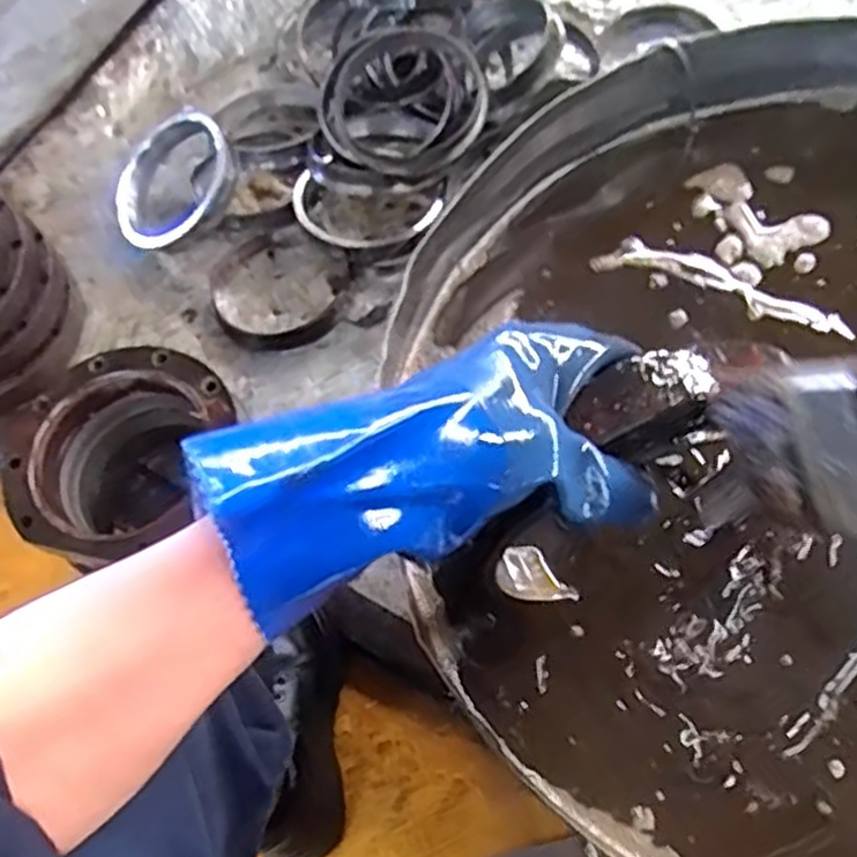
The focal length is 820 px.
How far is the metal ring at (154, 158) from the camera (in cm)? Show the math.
Edge pixels: (116, 219), (231, 147)
Actual size ≈ 16.5 cm
Apparent size = √((231 - 116)² + (219 - 147)²) = 136 px
Distance = focal length × actual size / apparent size = 820 × 16.5 / 136 = 99.5 cm
